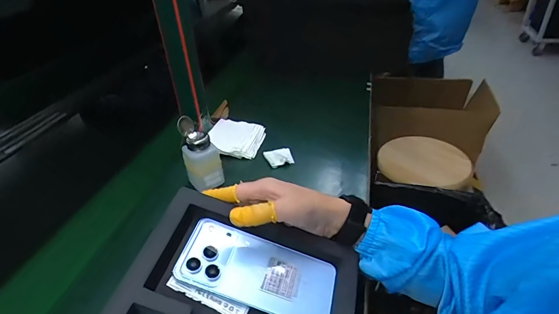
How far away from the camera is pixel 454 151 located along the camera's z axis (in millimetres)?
1100

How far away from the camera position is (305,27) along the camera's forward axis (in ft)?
3.80

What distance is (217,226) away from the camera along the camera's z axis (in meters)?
0.38

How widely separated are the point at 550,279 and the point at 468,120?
1.29 m

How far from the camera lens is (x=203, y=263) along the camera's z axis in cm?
34.5

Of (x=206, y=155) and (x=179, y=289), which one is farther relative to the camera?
(x=206, y=155)

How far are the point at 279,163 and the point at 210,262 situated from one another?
31.7 centimetres

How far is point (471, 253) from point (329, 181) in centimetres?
29.9

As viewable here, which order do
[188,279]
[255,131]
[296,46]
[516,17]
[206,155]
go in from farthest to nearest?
1. [516,17]
2. [296,46]
3. [255,131]
4. [206,155]
5. [188,279]

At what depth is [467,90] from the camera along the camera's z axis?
139.8cm

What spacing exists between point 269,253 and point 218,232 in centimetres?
6.2

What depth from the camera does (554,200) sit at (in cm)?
164.2

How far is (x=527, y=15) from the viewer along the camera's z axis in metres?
2.26

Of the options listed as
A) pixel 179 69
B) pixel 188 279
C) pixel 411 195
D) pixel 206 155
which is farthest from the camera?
pixel 411 195

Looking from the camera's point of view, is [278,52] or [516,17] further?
[516,17]

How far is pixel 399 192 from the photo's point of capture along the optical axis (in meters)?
0.81

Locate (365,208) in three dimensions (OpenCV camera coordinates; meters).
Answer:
(0.098, 0.059, 0.385)

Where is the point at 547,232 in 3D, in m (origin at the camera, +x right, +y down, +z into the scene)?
(0.242, 0.068, 0.305)

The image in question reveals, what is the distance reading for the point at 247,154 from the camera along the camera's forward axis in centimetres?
67.4

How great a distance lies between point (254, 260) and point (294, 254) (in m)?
0.05

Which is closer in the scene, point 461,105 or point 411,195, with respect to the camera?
point 411,195

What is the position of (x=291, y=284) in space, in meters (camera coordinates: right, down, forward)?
(0.013, 0.134, 0.354)

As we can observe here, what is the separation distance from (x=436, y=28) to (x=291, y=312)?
128.1 cm
